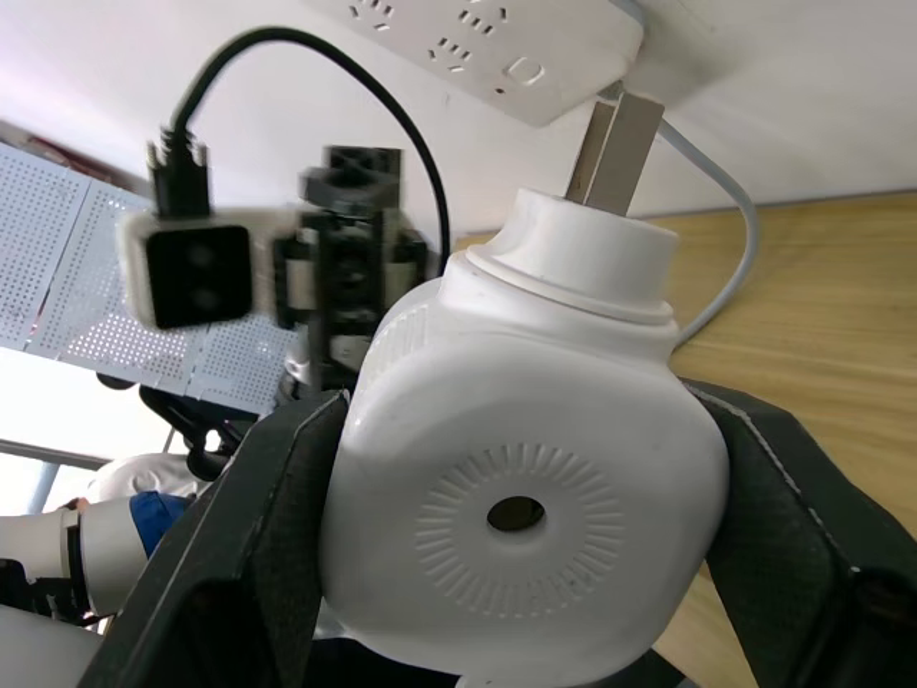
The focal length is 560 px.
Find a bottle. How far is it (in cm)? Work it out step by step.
Position in the image: (526, 495)
Opposite edges: (355, 395), (724, 499)
Size in pixels = √((724 - 355)² + (499 - 395)²) = 383 px
True size ≈ 5.4 cm
Distance from the camera = focal length × true size / size in pixels = 560 × 5.4 / 383 = 7.9 cm
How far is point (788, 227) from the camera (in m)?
0.37
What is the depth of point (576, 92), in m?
0.27
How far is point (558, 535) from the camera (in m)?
0.08
